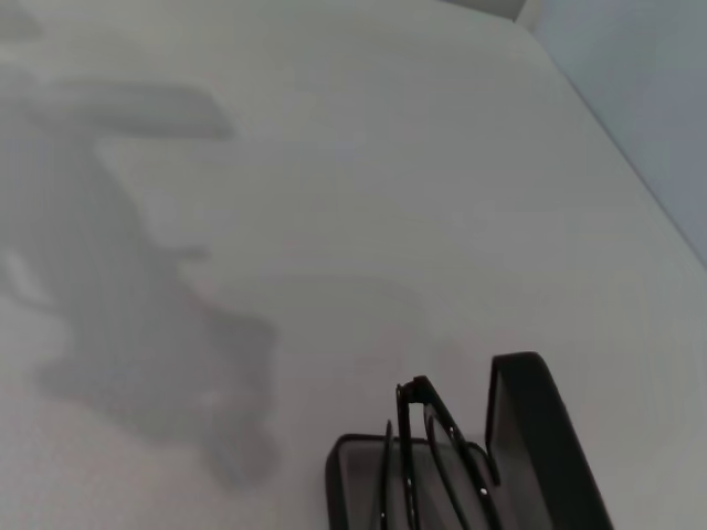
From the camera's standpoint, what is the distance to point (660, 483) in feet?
1.09

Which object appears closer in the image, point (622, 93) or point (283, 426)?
point (283, 426)

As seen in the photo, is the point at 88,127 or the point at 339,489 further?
the point at 88,127

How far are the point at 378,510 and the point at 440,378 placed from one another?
0.288 ft

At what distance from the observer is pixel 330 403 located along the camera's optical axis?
294 mm

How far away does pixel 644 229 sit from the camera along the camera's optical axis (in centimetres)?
50.3

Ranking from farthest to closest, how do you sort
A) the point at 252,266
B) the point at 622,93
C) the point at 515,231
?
1. the point at 622,93
2. the point at 515,231
3. the point at 252,266

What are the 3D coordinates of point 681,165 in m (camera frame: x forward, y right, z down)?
(0.521, 0.247, -0.079)

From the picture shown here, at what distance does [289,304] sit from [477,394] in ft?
0.33

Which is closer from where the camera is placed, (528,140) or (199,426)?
(199,426)

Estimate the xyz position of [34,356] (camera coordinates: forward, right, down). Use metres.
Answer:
(0.259, -0.125, 0.034)

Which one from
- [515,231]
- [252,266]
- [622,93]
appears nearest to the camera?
[252,266]

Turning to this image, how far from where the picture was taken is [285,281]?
333mm

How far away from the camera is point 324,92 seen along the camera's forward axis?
471mm

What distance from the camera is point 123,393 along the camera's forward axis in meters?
0.26

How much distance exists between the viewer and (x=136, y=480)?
0.24 meters

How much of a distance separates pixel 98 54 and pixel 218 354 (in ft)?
0.74

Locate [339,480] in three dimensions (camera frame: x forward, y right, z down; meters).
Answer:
(0.255, -0.008, 0.081)

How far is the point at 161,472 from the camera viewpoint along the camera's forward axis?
24.8cm

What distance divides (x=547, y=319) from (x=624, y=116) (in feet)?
0.89

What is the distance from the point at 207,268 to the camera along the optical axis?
1.051 ft

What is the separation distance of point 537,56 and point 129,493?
22.87 inches

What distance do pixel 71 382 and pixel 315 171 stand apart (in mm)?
196
